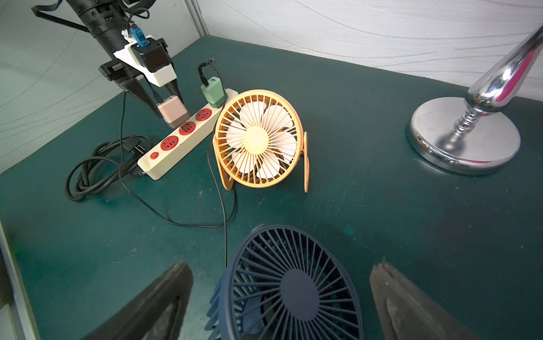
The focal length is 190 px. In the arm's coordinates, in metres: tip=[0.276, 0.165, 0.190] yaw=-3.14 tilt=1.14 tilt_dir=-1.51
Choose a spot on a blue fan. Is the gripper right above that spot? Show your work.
Blue fan: at (285, 294)
Spot straight below the gripper: (289, 297)
Gap right in the picture ~ -0.003 m
Gap up in the picture ~ 0.002 m
Picture right, in the arm's axes = (cos(yaw), sin(yaw)) = (cos(-3.14), sin(-3.14)) = (-1.000, -0.002)
Picture up, in the arm's axes = (-sin(yaw), cos(yaw)) = (0.002, -1.000)
Move = gap right * picture right + gap up * picture up = -0.003 * (-1.000, -0.002) + 0.002 * (0.002, -1.000) = (0.003, -0.002) m
New position = tip + move = (0.276, 0.165) + (0.003, -0.002) = (0.279, 0.163) m
Distance to move = sqrt(0.003**2 + (-0.002)**2) = 0.004 m
Lined up (within 0.02 m)? 0.004 < 0.02, so yes
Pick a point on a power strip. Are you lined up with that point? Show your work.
Power strip: at (176, 145)
Spot straight below the gripper: (289, 297)
Gap right in the picture ~ -0.228 m
Gap up in the picture ~ 0.250 m
Picture right, in the arm's axes = (cos(yaw), sin(yaw)) = (cos(-3.14), sin(-3.14)) = (-1.000, -0.002)
Picture up, in the arm's axes = (-sin(yaw), cos(yaw)) = (0.002, -1.000)
Move = gap right * picture right + gap up * picture up = -0.228 * (-1.000, -0.002) + 0.250 * (0.002, -1.000) = (0.229, -0.250) m
New position = tip + move = (0.276, 0.165) + (0.229, -0.250) = (0.505, -0.085) m
Distance to move = sqrt(0.229**2 + (-0.250)**2) = 0.339 m
Lined up (within 0.02 m)? 0.339 >= 0.02, so no
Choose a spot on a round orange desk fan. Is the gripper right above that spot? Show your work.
Round orange desk fan: at (261, 137)
Spot straight below the gripper: (289, 297)
Gap right in the picture ~ -0.037 m
Gap up in the picture ~ 0.189 m
Picture right, in the arm's axes = (cos(yaw), sin(yaw)) = (cos(-3.14), sin(-3.14)) = (-1.000, -0.002)
Picture up, in the arm's axes = (-sin(yaw), cos(yaw)) = (0.002, -1.000)
Move = gap right * picture right + gap up * picture up = -0.037 * (-1.000, -0.002) + 0.189 * (0.002, -1.000) = (0.037, -0.189) m
New position = tip + move = (0.276, 0.165) + (0.037, -0.189) = (0.313, -0.024) m
Distance to move = sqrt(0.037**2 + (-0.189)**2) = 0.193 m
Lined up (within 0.02 m)? 0.193 >= 0.02, so no
